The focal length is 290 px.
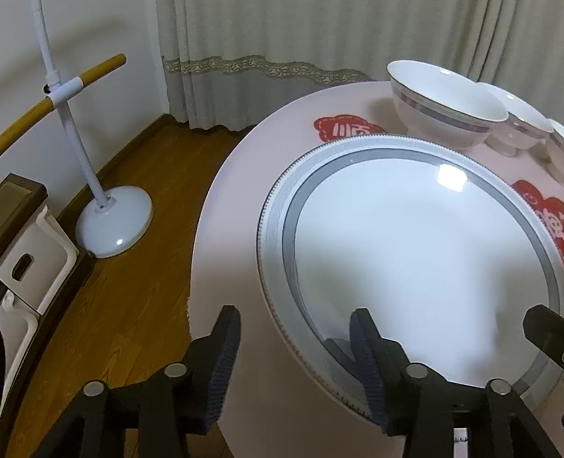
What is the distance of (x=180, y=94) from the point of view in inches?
54.64

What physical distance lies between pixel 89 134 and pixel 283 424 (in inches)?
56.83

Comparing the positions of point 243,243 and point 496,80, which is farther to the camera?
point 496,80

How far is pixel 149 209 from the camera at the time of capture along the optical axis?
3.696 ft

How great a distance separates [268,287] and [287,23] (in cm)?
122.1

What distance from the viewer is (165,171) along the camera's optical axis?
131.5 cm

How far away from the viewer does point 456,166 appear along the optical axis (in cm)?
20.0

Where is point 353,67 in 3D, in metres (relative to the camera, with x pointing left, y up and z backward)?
(-0.289, 0.669, -1.064)

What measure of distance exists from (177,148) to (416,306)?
1.505 meters

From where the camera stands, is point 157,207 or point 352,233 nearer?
point 352,233

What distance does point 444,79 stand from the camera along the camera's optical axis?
256 millimetres

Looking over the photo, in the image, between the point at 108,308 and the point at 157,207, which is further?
the point at 157,207

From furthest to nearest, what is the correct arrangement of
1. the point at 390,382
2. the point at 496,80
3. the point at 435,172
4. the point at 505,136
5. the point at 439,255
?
the point at 496,80 → the point at 505,136 → the point at 435,172 → the point at 439,255 → the point at 390,382

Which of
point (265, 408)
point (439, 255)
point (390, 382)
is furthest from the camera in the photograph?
point (439, 255)

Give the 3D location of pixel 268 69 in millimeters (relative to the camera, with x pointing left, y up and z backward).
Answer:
(63, 711, -1183)

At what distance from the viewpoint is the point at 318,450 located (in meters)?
0.103

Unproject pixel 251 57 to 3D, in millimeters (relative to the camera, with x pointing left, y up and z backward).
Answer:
(141, 770, -1161)

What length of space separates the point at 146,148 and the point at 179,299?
94.6cm

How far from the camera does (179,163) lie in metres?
1.357

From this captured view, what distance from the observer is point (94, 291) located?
0.901 meters

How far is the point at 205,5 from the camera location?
98.7 centimetres

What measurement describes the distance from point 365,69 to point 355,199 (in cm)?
111.7

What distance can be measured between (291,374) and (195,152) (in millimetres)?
1434
